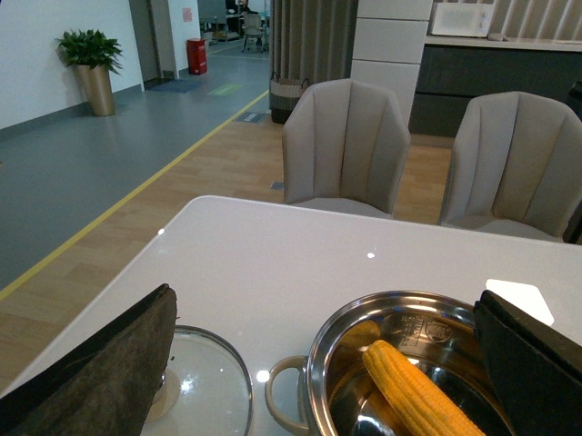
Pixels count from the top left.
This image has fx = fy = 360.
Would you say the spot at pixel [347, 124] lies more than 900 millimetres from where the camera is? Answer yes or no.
Yes.
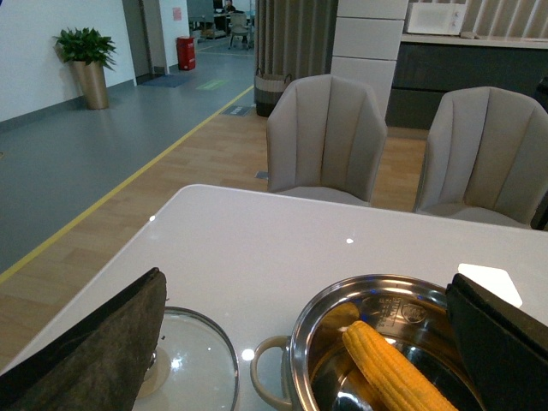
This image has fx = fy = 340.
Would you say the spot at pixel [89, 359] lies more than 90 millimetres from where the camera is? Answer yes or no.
No.
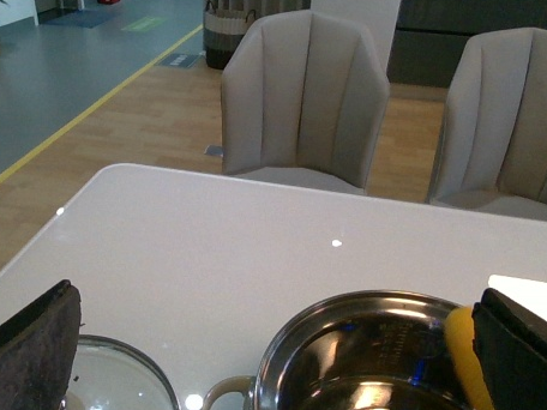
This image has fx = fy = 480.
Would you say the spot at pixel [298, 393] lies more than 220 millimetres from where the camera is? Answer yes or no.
Yes.
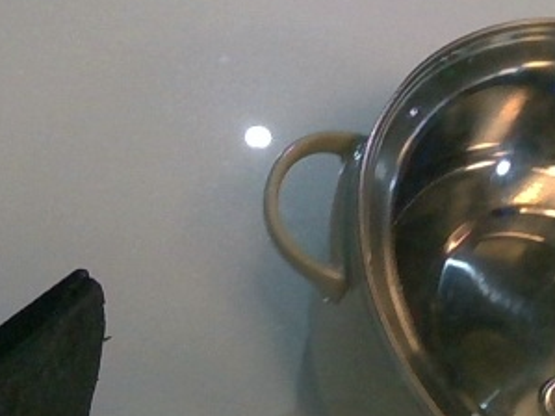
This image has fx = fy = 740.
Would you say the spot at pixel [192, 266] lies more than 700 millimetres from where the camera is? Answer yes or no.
No.
